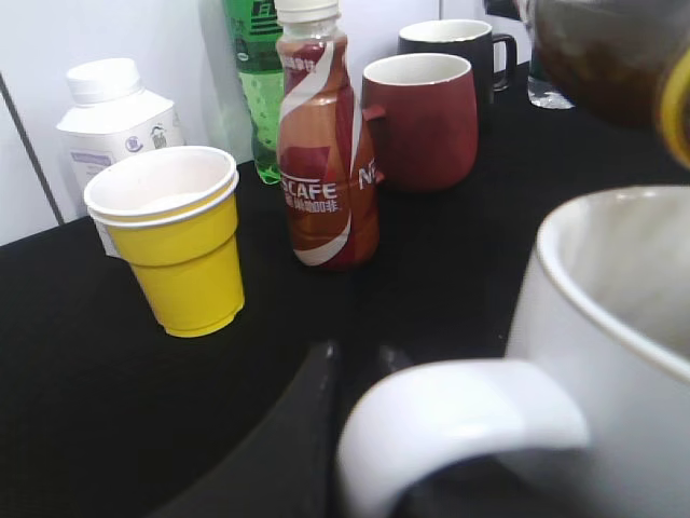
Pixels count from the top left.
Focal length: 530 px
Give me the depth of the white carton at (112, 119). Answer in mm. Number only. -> 297
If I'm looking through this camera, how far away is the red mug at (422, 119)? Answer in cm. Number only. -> 35.3
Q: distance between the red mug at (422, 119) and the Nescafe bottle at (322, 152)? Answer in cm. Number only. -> 10.5
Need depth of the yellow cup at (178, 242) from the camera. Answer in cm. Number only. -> 24.1
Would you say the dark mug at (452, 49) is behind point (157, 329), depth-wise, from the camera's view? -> yep
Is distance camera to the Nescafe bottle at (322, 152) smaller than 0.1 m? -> nope
